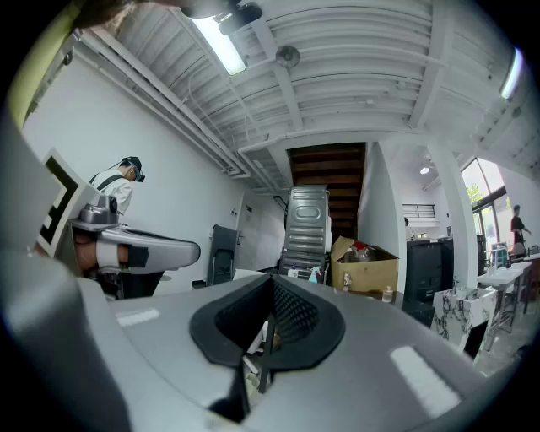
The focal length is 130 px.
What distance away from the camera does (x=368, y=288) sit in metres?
0.824

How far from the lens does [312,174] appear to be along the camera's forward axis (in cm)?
222.0

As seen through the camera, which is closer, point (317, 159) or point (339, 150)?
point (339, 150)

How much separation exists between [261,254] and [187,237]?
2.438 m

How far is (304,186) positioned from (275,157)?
2.820 feet

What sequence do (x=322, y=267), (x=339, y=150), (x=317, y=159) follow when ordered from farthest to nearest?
(x=317, y=159) > (x=339, y=150) > (x=322, y=267)

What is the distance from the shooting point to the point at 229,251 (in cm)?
237.3

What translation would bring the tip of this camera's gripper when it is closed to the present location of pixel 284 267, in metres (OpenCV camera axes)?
(0.156, 0.557, 1.284)

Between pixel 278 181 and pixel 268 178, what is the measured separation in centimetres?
66.3

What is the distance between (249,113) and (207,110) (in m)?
0.720

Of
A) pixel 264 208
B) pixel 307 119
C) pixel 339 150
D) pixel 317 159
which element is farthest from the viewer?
pixel 264 208

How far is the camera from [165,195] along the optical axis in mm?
1483

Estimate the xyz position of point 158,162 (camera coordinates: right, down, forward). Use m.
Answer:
(-1.569, -0.711, 1.343)

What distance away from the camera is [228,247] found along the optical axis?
2337mm

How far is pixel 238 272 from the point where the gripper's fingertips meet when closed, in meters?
1.359

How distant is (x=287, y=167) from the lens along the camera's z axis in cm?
229.3

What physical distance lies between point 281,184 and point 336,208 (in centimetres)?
152.2

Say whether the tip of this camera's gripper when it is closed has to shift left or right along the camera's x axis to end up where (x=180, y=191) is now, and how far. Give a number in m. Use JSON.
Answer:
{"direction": "left", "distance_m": 1.391}

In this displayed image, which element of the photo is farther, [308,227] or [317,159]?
[317,159]

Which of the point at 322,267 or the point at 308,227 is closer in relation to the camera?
the point at 322,267

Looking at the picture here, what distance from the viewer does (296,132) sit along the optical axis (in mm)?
1522

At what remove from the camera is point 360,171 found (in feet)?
6.012

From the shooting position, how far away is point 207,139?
5.607 ft

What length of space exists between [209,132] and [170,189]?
3.288 feet

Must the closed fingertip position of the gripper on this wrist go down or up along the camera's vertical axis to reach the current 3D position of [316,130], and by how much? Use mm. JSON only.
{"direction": "up", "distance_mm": 1130}

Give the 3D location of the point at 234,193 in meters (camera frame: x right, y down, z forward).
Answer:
(-0.838, -0.461, 2.819)

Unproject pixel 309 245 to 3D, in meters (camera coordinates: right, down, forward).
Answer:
(0.418, 0.350, 1.368)
